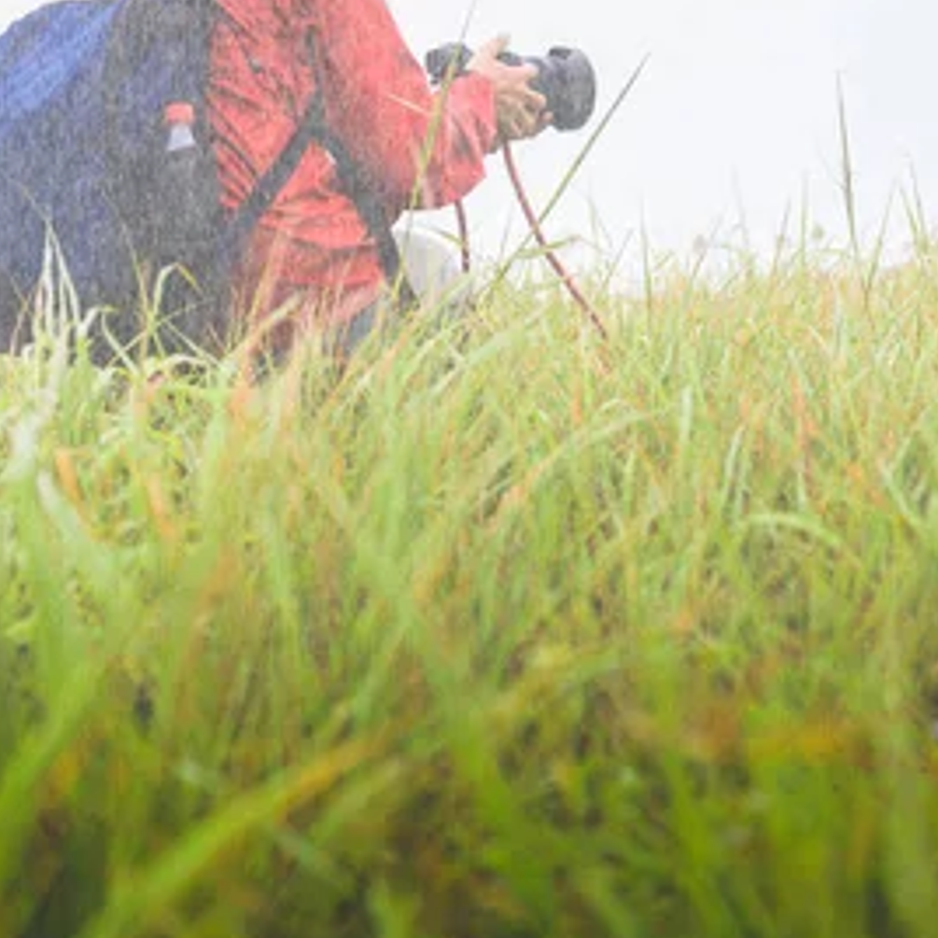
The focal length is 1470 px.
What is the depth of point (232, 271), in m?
1.493
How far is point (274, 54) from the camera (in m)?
1.518
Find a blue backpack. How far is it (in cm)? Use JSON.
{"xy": [110, 169], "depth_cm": 145.3}
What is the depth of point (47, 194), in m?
1.490
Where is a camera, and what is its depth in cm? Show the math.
Pixel: (551, 78)
Edges: (428, 54), (593, 92)
Apparent span = sqrt((593 - 428)^2 + (92 - 54)^2) = 169 px
Real span ≈ 20.9 cm
Depth = focal length * real span / apparent span = 1470 * 20.9 / 169 = 181.8 cm
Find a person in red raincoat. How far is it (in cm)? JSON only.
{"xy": [355, 78], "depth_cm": 153.7}
